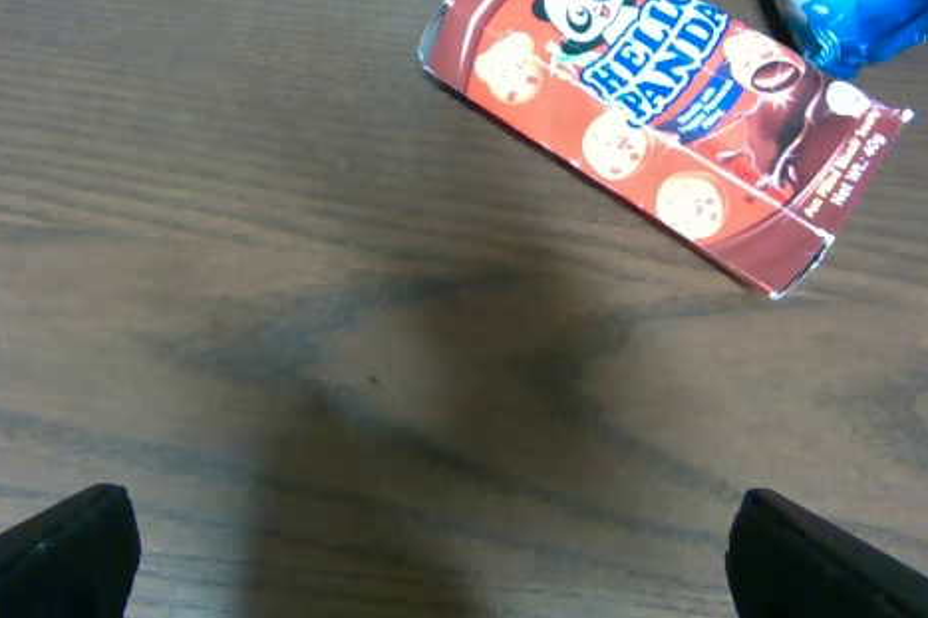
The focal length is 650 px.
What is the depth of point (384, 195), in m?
0.226
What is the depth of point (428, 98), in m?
0.242
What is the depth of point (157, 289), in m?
0.210
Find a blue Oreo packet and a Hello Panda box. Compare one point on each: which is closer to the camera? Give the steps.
Blue Oreo packet: pixel (863, 4), depth ≈ 22.3 cm
Hello Panda box: pixel (726, 136), depth ≈ 19.5 cm
Depths: 19.5 < 22.3
Closer to the camera: Hello Panda box
